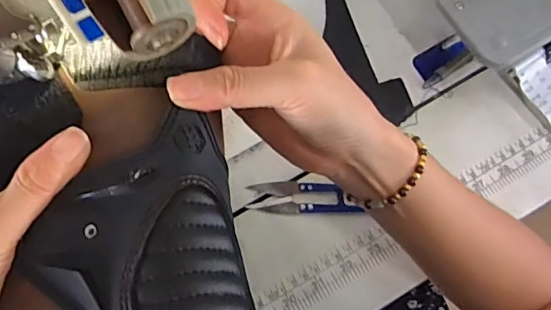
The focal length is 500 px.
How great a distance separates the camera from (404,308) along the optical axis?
57.2 cm

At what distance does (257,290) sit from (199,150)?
0.202 metres

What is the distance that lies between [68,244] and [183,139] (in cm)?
6.5

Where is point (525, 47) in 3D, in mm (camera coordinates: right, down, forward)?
(173, -75, 351)

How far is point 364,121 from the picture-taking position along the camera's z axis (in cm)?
24.8

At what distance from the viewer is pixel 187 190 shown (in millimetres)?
214

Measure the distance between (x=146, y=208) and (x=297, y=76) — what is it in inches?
3.40

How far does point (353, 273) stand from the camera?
39.7 centimetres

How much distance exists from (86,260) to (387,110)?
30.6 centimetres

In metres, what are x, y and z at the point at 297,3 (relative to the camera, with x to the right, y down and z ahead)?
(0.020, -0.141, 0.456)

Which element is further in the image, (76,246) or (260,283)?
(260,283)

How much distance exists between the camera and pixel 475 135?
44.5 cm

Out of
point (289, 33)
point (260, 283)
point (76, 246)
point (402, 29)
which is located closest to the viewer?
point (76, 246)

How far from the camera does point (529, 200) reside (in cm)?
41.9

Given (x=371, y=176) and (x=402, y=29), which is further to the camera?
(x=402, y=29)

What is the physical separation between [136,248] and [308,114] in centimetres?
9.4

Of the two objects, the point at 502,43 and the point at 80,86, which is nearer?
the point at 80,86

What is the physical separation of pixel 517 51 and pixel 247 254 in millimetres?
248

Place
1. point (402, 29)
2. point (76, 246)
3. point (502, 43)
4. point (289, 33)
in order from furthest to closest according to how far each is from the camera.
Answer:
point (402, 29), point (502, 43), point (289, 33), point (76, 246)

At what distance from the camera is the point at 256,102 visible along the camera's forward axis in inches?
8.88

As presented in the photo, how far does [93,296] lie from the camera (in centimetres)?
19.7

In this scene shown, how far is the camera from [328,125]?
232mm

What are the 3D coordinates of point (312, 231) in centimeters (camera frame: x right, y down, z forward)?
(2.9, 6.1, 40.7)
